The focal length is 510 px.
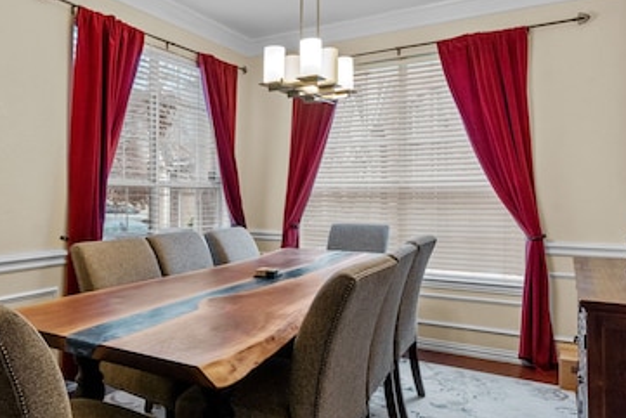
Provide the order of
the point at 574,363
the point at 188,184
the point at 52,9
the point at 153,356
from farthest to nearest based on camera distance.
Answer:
1. the point at 188,184
2. the point at 574,363
3. the point at 52,9
4. the point at 153,356

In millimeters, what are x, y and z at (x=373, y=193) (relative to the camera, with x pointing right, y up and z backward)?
(486, 136, -4489)

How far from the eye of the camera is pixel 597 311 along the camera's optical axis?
1.93m

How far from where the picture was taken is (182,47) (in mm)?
4007

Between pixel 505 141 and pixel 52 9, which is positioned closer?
pixel 52 9

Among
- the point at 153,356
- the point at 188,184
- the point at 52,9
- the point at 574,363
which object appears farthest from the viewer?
the point at 188,184

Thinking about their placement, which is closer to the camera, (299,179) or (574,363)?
(574,363)

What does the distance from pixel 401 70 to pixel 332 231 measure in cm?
144

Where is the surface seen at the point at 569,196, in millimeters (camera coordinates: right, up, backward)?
(1725, 89, -3864)

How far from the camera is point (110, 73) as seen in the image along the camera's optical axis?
3.12 metres

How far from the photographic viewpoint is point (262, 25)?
4466 mm

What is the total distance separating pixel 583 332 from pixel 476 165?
2.25 m

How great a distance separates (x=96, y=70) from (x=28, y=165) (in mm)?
758

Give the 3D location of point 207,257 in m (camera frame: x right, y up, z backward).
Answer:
(-0.68, -0.31, -3.18)

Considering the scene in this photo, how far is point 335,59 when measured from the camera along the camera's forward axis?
8.82 ft

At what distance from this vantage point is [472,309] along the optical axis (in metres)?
4.10

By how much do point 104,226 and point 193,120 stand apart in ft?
4.33

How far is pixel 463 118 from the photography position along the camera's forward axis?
4056 millimetres

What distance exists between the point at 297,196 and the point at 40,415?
3.65 m

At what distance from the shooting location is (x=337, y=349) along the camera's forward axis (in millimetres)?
1680

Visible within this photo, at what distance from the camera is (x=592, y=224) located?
3.81m

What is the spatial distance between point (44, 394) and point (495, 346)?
11.7 feet
